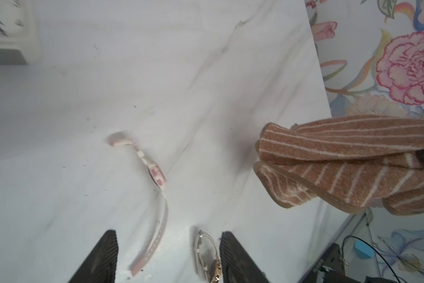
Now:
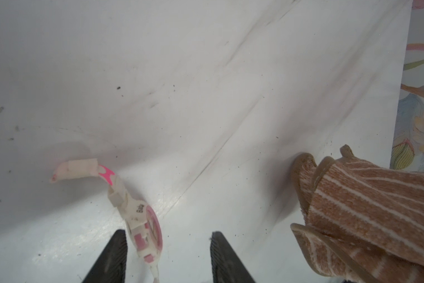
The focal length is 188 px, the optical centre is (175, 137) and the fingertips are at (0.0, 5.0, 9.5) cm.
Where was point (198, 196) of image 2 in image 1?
[185, 164]
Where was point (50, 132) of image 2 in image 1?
[105, 128]
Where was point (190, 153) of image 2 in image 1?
[176, 138]
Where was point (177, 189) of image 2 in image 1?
[172, 159]
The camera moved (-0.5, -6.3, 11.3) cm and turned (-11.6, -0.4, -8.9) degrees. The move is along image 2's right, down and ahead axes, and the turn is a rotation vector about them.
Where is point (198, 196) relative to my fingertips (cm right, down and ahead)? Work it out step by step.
In image 1: (185, 164)
Lens distortion: small
With the camera's turn undone = (185, 164) rotated by (11.6, 0.4, 8.9) degrees = (185, 127)
Parallax in y = 127 - 196 = -69 px
Pixels from centre = 127 - 137 = -10 px
Depth = (focal length * move down - pixels from centre * move ahead) / parallax = (188 * (-6.3) - (-10) * 11.3) / (-69) = (-1184.4 - (-113)) / (-69) = -1071.4 / (-69) = 15.5 cm
Right of the camera: about 1.9 cm
Down from the camera: about 4.6 cm
Offset = (right, down, depth) - fingertips = (1.9, 4.6, 15.5) - (0.0, 5.0, 9.5) = (1.9, -0.4, 6.0) cm
Between the fingers? no
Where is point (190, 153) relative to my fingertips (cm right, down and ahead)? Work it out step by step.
In image 1: (176, 138)
Lens distortion: small
With the camera's turn undone = (176, 138) rotated by (11.6, 0.4, 8.9) degrees = (180, 100)
Parallax in y = 100 - 153 = -53 px
Pixels from centre = 100 - 137 = -37 px
Depth = (focal length * move down - pixels from centre * move ahead) / parallax = (188 * (-6.3) - (-37) * 11.3) / (-53) = (-1184.4 - (-418.1)) / (-53) = -766.3 / (-53) = 14.5 cm
Right of the camera = (x - centre x) * depth / focal length = (190 - 175) * 14.5 / 188 = 1.2 cm
Down from the camera = (y - centre y) * depth / focal length = (153 - 137) * 14.5 / 188 = 1.2 cm
Offset = (right, down, depth) - fingertips = (1.2, 1.2, 14.5) - (0.0, 5.0, 9.5) = (1.2, -3.8, 5.0) cm
Between the fingers? no
